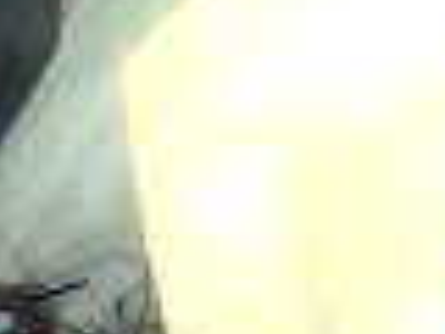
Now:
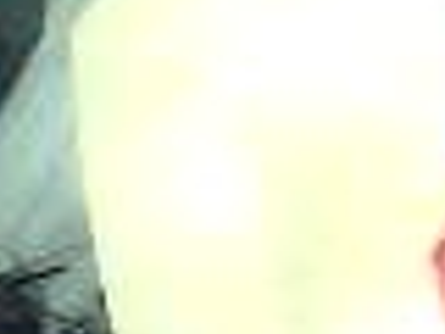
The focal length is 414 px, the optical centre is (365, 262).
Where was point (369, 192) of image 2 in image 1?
[441, 248]
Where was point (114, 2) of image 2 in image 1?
[165, 40]
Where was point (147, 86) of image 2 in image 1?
[209, 129]
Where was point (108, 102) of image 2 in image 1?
[164, 141]
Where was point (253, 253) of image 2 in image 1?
[325, 297]
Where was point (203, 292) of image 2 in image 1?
[272, 330]
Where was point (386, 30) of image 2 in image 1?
out of view
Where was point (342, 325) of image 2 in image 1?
out of view
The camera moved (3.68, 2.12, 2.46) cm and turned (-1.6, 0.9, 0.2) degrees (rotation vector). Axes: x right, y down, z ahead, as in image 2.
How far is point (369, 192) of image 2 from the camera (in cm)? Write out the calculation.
Match in image 1: (441, 248)
Lens distortion: small
With the camera's turn undone = (441, 248) rotated by (1.6, -0.9, -0.2) degrees = (434, 236)
Disparity in x = 434 − 369 = 65 px
Pixels from centre = 434 − 365 = 69 px
Depth = (focal length × move right − pixels from centre × move ahead) ÷ disparity = (414 × 3.68 − 69 × 2.46) ÷ 65 = (1523.52 − 169.74) ÷ 65 = 1353.78 ÷ 65 = 20.8 cm
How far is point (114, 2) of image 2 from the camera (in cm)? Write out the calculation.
Match in image 1: (165, 40)
Lens distortion: too large to triangulate
Estimated depth ≈ 30.4 cm
